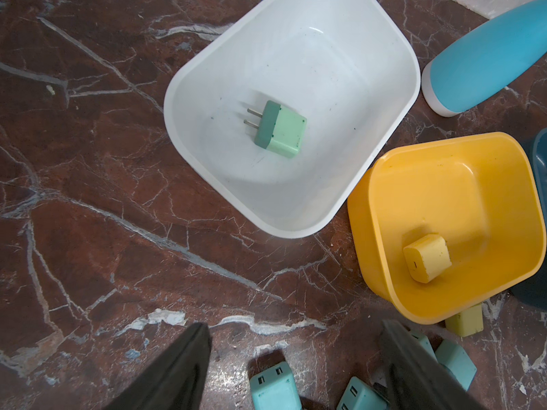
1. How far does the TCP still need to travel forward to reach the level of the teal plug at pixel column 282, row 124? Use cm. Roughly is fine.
18 centimeters
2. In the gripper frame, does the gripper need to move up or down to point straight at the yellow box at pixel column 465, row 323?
Down
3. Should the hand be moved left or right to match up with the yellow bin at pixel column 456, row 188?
Right
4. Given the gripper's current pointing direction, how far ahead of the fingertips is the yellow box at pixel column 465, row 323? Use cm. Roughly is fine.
13 centimeters
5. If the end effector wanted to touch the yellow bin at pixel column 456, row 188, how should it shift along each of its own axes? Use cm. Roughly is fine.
23 centimeters right, then 4 centimeters down, then 24 centimeters forward
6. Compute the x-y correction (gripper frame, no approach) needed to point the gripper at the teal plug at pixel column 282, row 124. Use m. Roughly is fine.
0.01 meters left, then 0.05 meters up
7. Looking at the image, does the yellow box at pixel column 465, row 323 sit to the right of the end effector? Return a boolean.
True
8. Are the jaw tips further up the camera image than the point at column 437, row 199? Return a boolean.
False
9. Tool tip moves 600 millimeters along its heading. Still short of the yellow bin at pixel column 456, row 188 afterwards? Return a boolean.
False
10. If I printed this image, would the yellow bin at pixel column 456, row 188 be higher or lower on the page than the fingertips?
Higher
